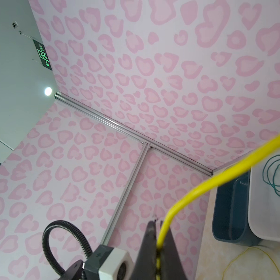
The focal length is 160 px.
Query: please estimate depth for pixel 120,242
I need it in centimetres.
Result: I'd estimate 70.2 cm.
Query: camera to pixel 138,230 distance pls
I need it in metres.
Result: It's 0.728 m away.
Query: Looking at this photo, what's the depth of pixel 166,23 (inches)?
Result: It's 16.3 in away.
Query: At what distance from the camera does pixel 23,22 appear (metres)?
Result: 1.784 m.
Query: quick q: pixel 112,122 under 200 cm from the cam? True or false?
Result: true
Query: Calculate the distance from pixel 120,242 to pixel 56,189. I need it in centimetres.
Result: 36.2 cm
